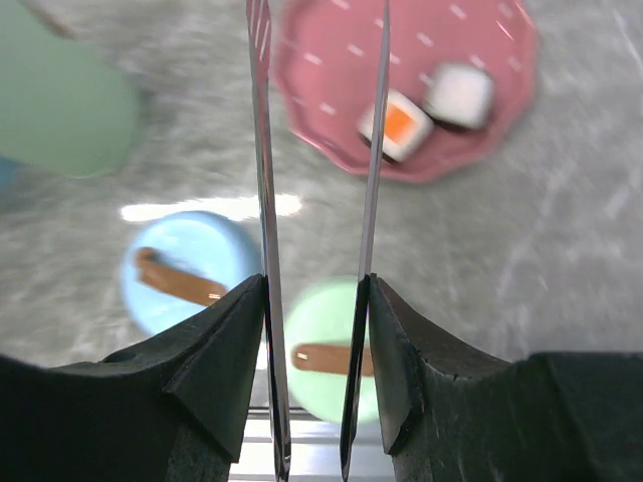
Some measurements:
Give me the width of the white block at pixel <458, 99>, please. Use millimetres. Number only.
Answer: 44
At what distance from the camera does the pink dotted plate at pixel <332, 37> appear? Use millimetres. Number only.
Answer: 318
